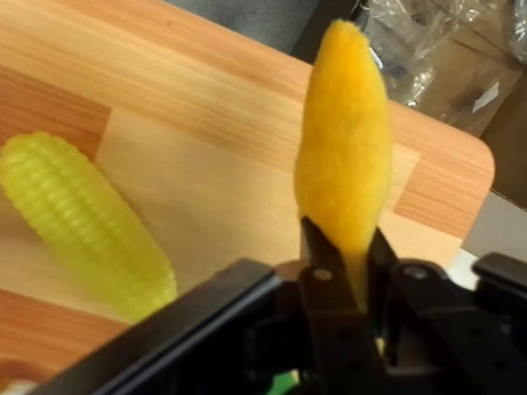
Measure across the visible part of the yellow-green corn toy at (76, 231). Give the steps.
True size ≈ 3.4 cm
Endpoints: (52, 252), (120, 195)
Size in pixels = √((120 - 52)² + (252 - 195)²) = 89 px
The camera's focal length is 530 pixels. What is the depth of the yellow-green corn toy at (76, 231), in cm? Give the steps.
Depth = focal length × true size / size in pixels = 530 × 3.4 / 89 = 20.2 cm
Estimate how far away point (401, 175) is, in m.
0.244
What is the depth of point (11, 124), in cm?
21.5
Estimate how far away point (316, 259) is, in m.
0.135
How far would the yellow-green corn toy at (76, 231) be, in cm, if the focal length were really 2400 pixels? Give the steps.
Depth = focal length × true size / size in pixels = 2400 × 3.4 / 89 = 91.7 cm
